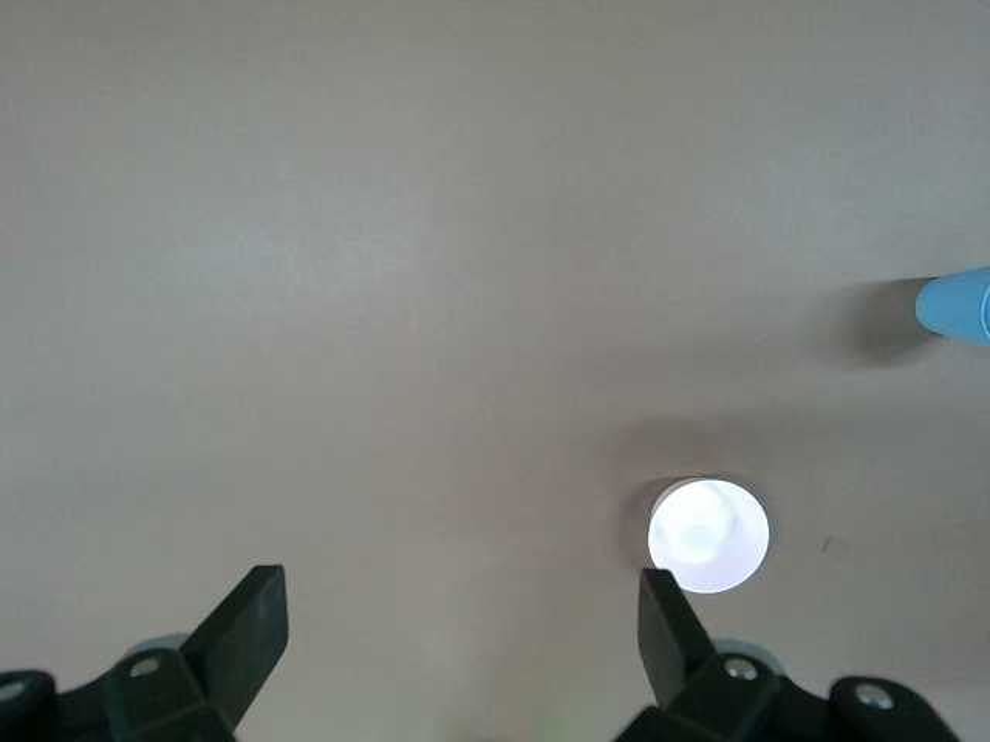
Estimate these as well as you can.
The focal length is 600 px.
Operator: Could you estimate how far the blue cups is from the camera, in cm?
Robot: About 52.1 centimeters
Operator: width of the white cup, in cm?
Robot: About 12.0 centimeters
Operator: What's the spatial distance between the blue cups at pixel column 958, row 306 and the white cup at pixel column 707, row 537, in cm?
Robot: About 31.5 centimeters
